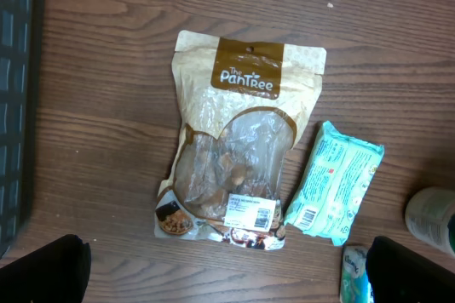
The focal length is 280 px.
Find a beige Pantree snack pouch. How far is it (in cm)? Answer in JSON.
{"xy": [249, 83], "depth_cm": 28.0}
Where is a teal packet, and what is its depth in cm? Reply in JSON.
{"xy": [346, 157], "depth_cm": 29.2}
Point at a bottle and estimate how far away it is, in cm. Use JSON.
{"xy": [448, 215], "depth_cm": 27.3}
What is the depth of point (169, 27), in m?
0.299
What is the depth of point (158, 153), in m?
0.315
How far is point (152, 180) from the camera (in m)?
0.318
